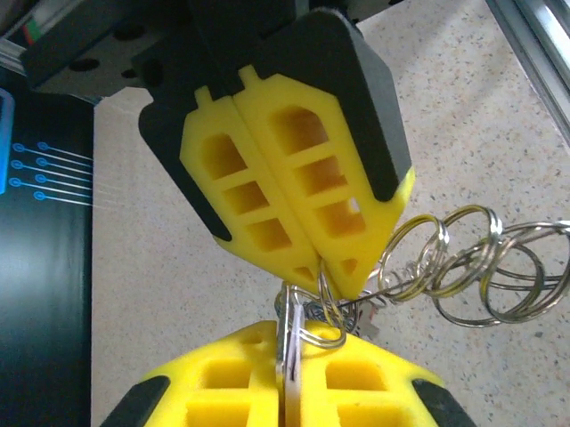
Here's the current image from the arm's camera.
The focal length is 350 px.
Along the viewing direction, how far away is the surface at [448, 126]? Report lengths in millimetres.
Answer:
Depth: 301 millimetres.
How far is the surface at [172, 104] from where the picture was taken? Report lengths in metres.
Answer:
0.075 metres from the camera.
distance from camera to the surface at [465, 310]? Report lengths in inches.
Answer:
Looks like 10.5 inches.
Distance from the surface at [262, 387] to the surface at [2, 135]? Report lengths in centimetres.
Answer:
Straight line: 79.0 centimetres.
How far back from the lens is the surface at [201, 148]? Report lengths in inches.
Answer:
The depth is 3.1 inches.
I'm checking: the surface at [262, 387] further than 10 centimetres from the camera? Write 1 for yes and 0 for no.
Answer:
0
